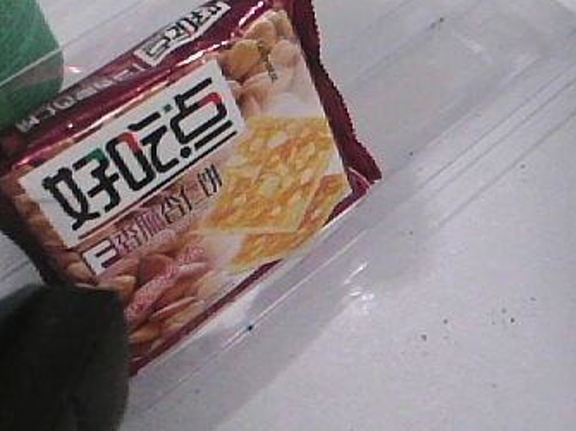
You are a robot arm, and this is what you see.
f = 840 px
I need to know which is nearer the camera, the point at [305, 375] or the point at [501, 52].
=> point at [305, 375]
Is the point at [404, 26] more remote from the camera than the point at [263, 114]?
=> Yes
camera to the point at [339, 72] distance pls
Use cm.
=> 46
